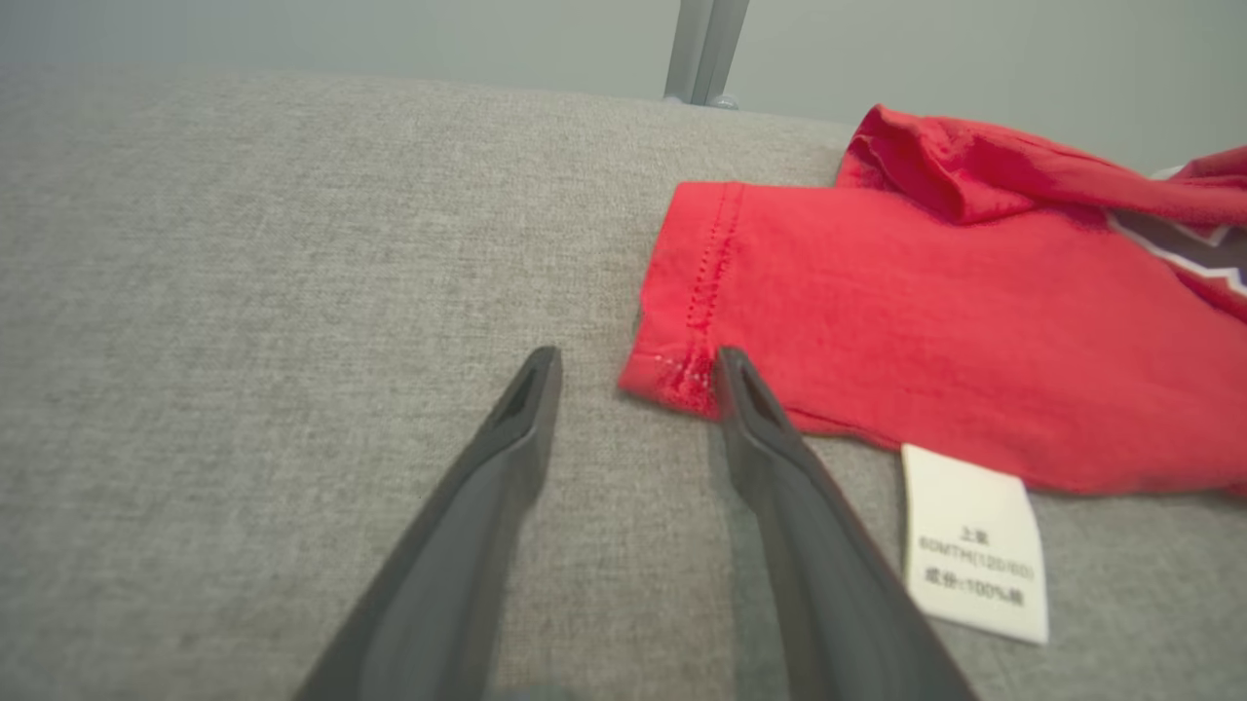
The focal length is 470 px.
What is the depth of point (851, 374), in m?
0.104
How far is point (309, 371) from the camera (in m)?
0.098
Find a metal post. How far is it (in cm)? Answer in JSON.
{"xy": [703, 49], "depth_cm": 50.6}
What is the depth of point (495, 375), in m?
0.103
